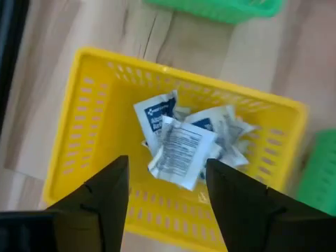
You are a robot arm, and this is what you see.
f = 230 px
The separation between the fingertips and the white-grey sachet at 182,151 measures 62 millimetres.
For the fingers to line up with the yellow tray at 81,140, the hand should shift 65 millimetres left.
